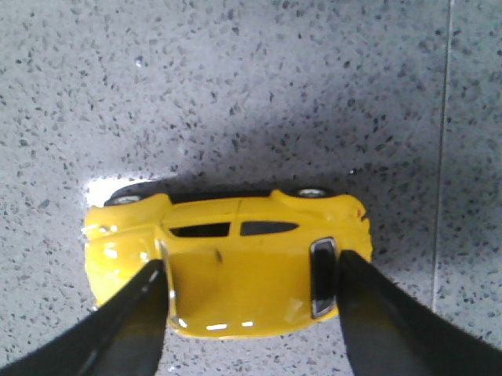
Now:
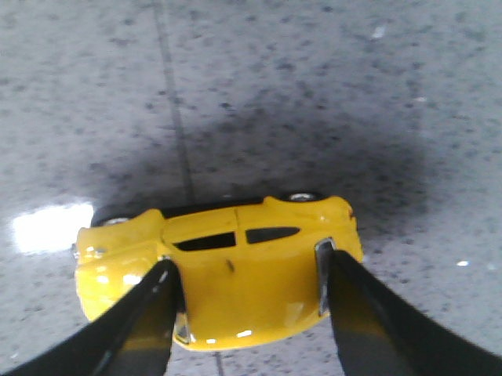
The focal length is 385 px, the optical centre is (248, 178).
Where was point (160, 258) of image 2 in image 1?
moved
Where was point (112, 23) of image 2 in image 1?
out of view
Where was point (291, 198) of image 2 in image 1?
moved
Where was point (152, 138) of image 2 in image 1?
[419, 78]
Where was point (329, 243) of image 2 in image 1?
moved
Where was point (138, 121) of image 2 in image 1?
[409, 59]
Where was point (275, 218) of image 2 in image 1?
moved
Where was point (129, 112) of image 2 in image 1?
[403, 48]
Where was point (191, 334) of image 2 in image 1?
moved
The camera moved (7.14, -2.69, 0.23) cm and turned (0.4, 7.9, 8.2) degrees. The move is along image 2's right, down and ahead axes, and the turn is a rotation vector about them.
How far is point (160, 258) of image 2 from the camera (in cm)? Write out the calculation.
Match in image 1: it moved, so can't triangulate
Depth ≈ 11.5 cm
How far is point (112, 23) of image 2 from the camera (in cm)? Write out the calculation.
Match in image 1: out of view, so can't triangulate
Depth ≈ 13.4 cm
